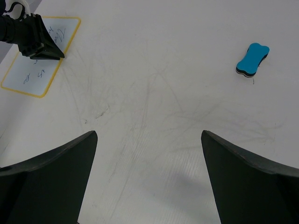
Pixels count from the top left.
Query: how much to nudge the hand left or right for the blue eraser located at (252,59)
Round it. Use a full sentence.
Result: The off-center distance of the blue eraser located at (252,59) from the gripper centerline is 0.21 m right.
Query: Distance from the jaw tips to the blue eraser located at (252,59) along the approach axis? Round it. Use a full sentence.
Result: The along-axis distance from the fingertips to the blue eraser located at (252,59) works out to 0.25 m.
